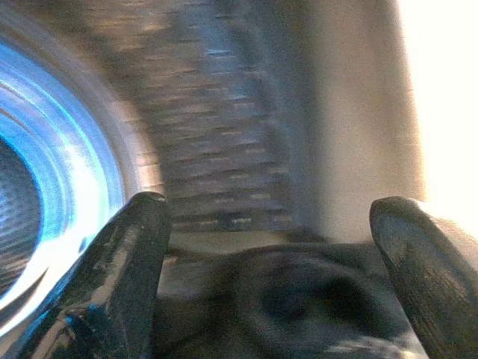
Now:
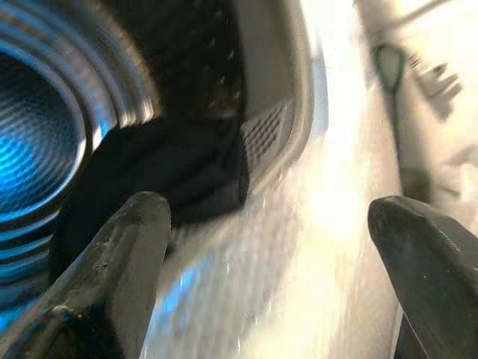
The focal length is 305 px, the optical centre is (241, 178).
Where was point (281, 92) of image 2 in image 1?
hidden
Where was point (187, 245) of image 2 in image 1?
out of view
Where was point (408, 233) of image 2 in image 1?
on the gripper
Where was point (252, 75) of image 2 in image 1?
[331, 217]
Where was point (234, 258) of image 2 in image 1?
out of view
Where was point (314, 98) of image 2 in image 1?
hidden
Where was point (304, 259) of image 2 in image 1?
out of view
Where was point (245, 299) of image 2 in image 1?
out of view
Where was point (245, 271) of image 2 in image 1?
out of view
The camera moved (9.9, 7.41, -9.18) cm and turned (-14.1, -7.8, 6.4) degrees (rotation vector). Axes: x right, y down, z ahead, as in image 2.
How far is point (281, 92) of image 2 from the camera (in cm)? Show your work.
In image 1: hidden, so can't triangulate
Depth by eye ≈ 29.8 cm
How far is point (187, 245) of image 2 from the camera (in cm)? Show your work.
In image 1: out of view, so can't triangulate
Depth by eye ≈ 18.6 cm
